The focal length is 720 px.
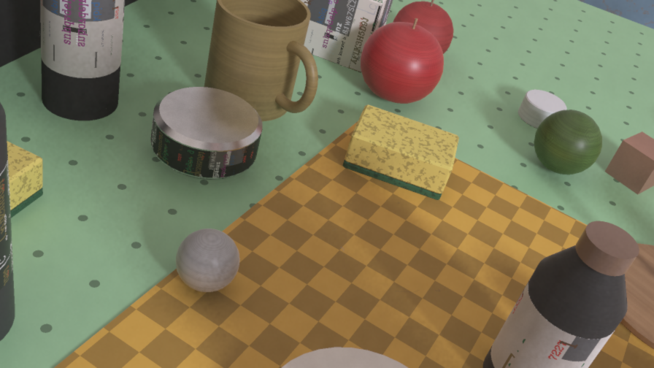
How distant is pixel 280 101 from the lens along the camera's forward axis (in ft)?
2.047

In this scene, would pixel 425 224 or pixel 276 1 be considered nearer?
pixel 425 224

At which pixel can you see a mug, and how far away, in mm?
(262, 54), 592 mm

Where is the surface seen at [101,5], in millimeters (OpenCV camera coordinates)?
(-163, -129, 523)

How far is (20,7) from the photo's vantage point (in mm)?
602

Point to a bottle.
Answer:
(568,304)

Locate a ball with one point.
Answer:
[207, 260]

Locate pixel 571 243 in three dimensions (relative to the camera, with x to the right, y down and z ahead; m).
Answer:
(0.202, 0.049, 0.598)

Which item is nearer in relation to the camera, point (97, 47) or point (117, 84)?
point (97, 47)

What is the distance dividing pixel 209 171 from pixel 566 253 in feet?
0.879

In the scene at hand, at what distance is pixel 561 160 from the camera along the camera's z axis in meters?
0.649

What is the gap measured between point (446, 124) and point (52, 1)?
1.220ft

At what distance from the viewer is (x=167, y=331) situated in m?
0.435

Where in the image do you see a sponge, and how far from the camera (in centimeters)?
(401, 152), 58.5 centimeters

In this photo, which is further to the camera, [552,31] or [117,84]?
[552,31]

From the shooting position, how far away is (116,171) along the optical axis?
539mm

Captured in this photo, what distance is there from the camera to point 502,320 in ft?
1.665

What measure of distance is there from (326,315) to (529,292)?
131 millimetres

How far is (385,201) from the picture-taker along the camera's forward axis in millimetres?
585

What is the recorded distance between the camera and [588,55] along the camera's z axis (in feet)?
3.033

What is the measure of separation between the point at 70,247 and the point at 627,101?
0.651 metres
